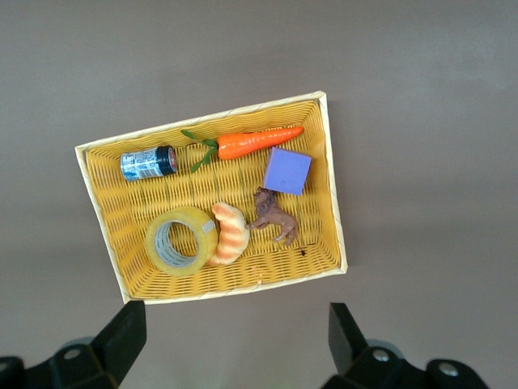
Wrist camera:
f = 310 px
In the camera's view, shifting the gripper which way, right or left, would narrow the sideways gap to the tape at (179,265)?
left

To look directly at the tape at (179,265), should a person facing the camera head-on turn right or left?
right

